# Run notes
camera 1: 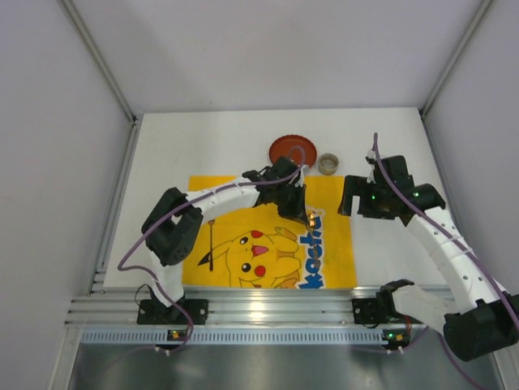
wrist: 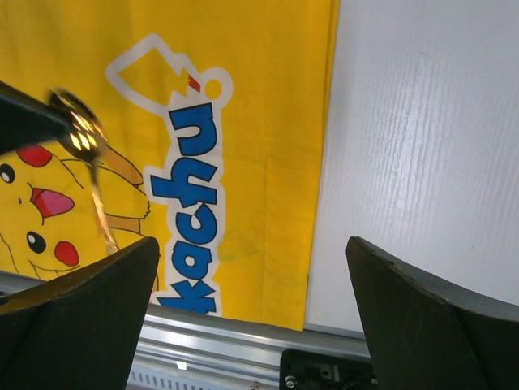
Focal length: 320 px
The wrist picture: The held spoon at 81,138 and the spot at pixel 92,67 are eleven centimetres apart.
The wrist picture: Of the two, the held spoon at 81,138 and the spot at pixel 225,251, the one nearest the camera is the held spoon at 81,138.
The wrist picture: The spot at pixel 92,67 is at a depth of twenty-eight centimetres.
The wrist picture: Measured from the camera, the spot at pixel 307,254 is thirty centimetres away.
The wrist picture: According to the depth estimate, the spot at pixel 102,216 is thirty-four centimetres from the camera.
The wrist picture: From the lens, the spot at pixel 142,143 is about thirty centimetres away.
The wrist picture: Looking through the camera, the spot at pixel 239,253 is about thirty-two centimetres away.
